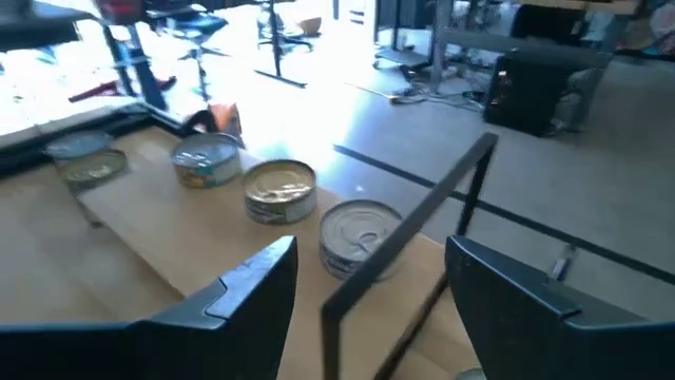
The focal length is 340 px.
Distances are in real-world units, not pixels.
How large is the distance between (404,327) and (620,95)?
3.934m

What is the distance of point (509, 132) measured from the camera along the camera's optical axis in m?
2.529

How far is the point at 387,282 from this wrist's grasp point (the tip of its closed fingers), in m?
0.218

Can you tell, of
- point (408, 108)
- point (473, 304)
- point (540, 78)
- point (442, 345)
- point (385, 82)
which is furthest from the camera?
point (385, 82)

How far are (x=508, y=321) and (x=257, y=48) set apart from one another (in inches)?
175.19

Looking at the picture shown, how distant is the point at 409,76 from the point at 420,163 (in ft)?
4.900

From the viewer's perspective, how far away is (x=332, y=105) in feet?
9.501

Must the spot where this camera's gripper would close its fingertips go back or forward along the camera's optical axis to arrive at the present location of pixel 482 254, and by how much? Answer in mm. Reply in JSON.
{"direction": "back", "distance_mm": 20}

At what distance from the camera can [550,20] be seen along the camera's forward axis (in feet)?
8.476

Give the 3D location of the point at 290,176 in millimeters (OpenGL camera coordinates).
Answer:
(-62, 16, -397)

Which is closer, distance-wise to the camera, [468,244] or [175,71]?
[468,244]

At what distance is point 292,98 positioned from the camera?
9.819ft

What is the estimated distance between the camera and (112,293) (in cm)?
35.4

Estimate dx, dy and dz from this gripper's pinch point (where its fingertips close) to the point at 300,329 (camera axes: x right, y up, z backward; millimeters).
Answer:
(-46, -95, -169)

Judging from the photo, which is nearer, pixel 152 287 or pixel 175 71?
pixel 152 287

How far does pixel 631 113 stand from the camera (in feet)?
9.267

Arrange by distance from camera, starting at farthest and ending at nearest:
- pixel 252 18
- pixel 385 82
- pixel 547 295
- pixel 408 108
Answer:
pixel 252 18
pixel 385 82
pixel 408 108
pixel 547 295

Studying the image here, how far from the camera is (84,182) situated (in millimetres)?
462

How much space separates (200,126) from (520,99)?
2451mm

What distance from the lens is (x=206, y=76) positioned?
11.378 ft

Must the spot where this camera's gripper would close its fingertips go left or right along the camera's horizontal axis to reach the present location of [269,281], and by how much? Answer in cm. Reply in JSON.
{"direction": "left", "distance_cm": 2.7}

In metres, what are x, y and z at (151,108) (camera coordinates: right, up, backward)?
(-0.389, 0.167, -0.687)

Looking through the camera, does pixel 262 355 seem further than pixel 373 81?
No

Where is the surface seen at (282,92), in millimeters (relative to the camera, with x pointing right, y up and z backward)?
(-561, 892, -3106)

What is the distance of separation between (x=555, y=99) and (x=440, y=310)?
2536 millimetres

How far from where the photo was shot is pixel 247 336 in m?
0.065

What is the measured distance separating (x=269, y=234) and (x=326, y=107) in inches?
102.29
